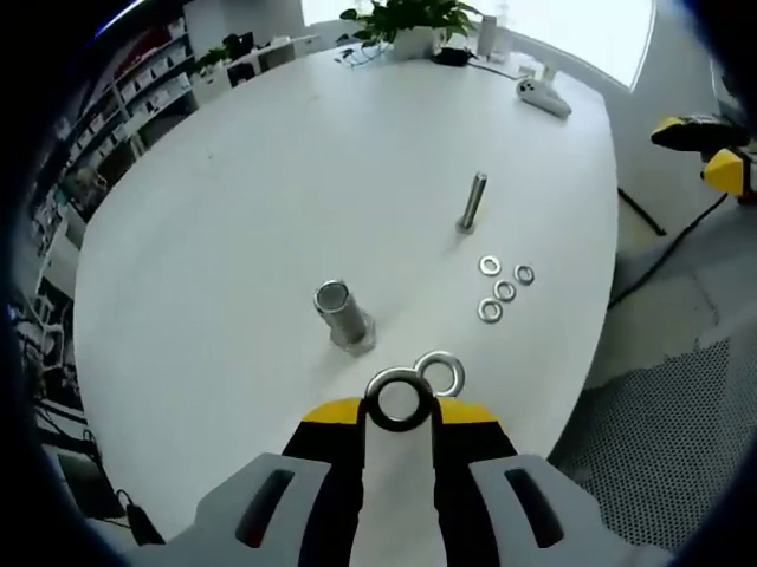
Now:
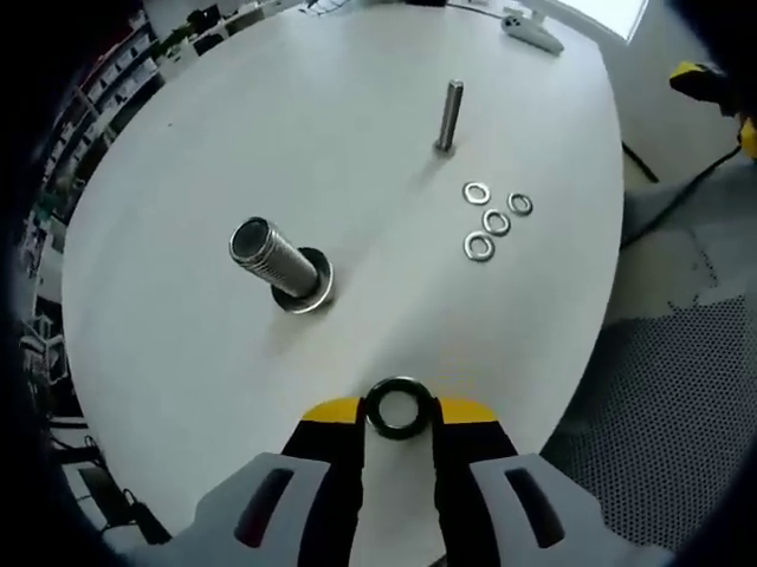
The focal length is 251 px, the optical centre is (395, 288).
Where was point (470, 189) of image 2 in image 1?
[484, 262]
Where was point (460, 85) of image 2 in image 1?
[484, 178]
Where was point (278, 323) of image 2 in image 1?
[324, 361]
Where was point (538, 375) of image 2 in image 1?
[533, 411]
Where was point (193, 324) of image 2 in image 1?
[238, 352]
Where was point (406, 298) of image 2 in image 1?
[432, 348]
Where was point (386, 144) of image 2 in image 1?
[418, 218]
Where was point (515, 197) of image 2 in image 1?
[520, 269]
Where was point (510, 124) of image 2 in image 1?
[520, 200]
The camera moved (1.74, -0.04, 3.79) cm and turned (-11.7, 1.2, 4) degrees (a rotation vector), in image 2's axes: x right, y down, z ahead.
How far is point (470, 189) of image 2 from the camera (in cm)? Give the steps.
Same point in image 1: (484, 262)
Lens distortion: too large to triangulate
Depth by eye ≈ 15.4 cm
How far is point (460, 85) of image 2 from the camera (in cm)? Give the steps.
Same point in image 1: (484, 178)
Lens distortion: too large to triangulate
Depth by eye ≈ 10.4 cm
